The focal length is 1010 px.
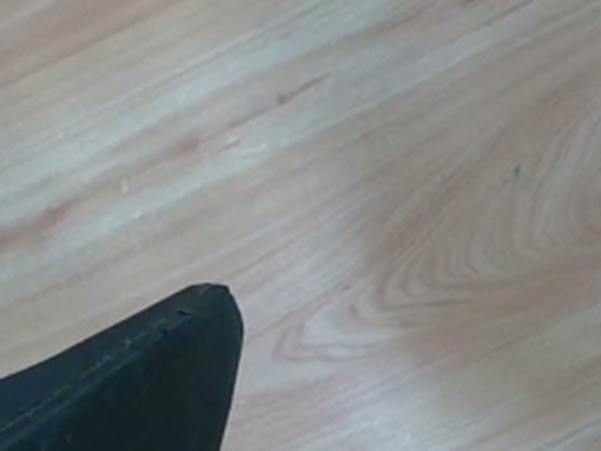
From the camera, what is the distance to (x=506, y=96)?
14.13 inches

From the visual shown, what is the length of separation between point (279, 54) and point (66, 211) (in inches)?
3.77

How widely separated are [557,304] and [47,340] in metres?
0.19

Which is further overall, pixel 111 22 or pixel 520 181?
pixel 111 22

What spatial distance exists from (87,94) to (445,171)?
0.13 metres

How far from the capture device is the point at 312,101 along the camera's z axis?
1.219 feet

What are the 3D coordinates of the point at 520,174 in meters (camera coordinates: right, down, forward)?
(0.080, -0.019, 0.359)

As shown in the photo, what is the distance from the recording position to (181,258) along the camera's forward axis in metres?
0.38

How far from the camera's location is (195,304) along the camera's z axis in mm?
156

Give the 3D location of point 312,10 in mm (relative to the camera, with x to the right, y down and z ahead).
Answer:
(5, -78, 370)

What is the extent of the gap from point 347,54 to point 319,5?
0.067 ft

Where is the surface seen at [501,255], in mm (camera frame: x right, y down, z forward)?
(73, 11, 361)

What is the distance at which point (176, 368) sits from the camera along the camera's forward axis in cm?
15.0

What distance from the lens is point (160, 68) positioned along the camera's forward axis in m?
0.38

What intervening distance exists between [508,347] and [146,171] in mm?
146

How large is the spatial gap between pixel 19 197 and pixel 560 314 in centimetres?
20.0

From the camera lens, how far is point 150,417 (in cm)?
13.7

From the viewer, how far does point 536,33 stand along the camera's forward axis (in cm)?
35.6

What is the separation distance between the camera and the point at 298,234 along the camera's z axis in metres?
0.37
